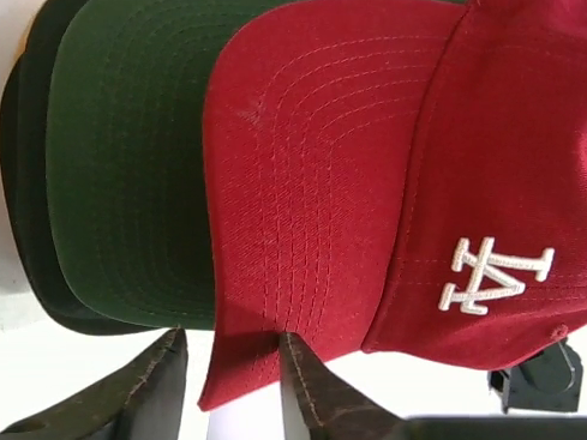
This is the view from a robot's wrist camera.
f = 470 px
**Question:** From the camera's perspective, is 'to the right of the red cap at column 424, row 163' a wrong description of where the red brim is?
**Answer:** Yes

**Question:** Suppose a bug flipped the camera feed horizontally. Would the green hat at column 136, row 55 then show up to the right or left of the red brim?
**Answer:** Right

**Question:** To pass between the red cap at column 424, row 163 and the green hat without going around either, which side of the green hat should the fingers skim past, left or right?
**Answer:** Right

